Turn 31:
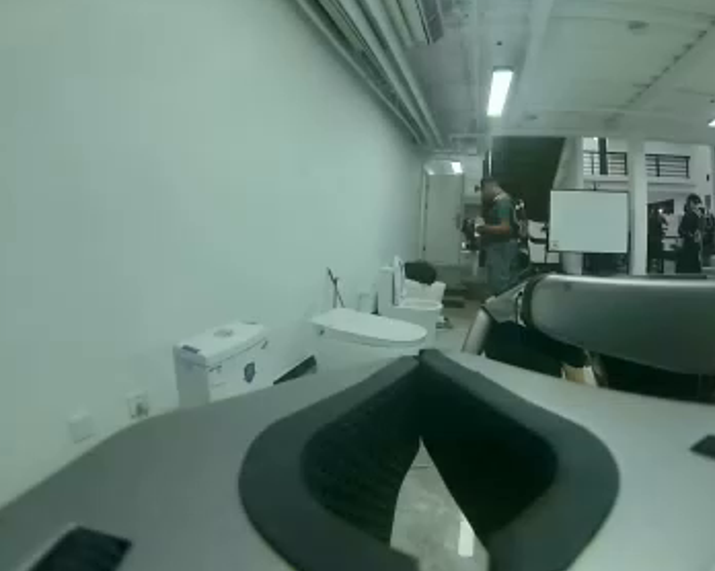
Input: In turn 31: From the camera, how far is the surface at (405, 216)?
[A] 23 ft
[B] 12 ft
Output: B
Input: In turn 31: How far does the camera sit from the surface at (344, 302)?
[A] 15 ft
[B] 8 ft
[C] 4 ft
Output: B
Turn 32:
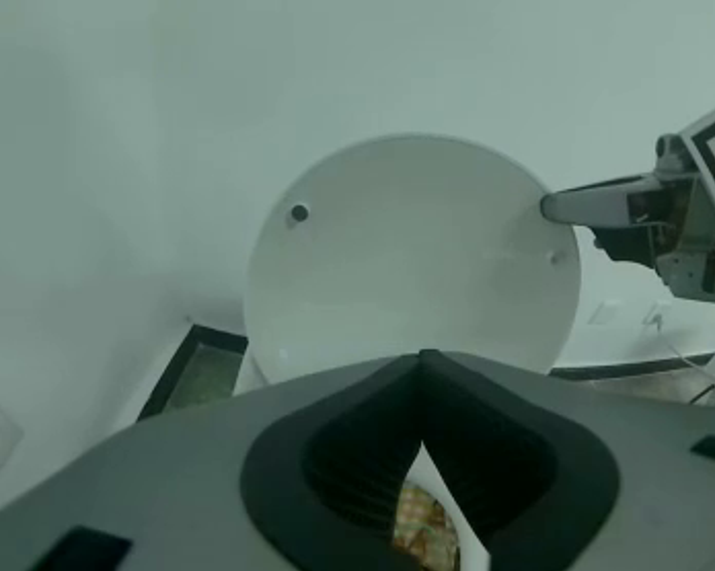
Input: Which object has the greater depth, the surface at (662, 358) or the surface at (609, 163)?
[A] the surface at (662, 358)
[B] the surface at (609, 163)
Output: A
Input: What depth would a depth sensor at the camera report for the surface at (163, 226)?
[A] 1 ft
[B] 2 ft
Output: B
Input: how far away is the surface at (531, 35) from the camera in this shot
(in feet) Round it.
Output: 1 ft
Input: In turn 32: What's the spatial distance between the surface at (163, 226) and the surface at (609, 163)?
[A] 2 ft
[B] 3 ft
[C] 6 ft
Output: B
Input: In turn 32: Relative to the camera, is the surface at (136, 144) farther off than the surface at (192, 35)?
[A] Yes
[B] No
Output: A
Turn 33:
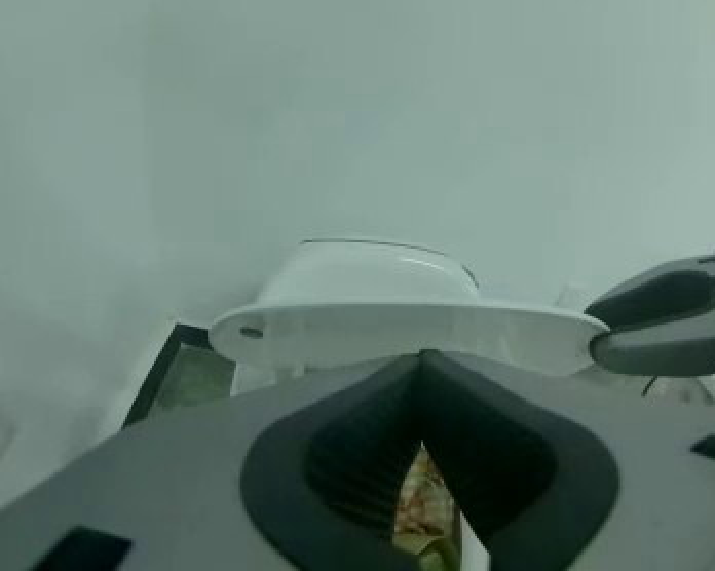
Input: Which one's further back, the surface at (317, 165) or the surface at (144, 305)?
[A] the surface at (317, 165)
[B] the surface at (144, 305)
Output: B
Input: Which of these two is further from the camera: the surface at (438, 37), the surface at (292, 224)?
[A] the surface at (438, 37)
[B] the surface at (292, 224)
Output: B
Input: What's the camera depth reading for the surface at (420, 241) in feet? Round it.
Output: 2 ft
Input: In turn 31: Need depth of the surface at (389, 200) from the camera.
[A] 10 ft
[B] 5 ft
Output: A
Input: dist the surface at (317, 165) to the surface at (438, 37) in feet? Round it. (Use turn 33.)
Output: 1 ft
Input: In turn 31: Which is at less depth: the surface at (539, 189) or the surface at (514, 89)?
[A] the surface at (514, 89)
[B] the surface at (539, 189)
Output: A
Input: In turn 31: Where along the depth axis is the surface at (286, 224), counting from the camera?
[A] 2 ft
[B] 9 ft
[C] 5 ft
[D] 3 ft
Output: C
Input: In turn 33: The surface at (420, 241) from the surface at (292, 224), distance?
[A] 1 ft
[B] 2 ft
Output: A
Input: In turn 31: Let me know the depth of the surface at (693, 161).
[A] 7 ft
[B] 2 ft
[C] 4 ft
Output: A
